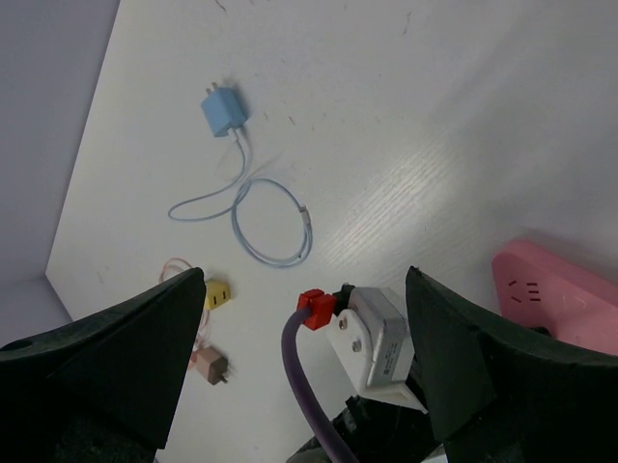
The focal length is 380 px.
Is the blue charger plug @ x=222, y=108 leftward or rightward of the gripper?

Left!

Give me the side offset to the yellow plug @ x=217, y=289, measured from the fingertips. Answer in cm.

That's 13.6 centimeters left.

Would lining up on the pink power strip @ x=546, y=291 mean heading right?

yep

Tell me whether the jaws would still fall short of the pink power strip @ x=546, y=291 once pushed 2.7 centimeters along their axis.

yep

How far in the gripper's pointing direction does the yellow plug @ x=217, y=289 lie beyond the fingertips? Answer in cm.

Approximately 19.4 centimeters.

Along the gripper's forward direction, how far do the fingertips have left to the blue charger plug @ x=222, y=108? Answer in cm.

29.9 centimeters forward.

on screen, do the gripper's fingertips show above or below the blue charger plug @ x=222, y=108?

In the photo, the gripper's fingertips are below the blue charger plug @ x=222, y=108.

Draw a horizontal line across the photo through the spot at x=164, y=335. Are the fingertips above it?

Yep.

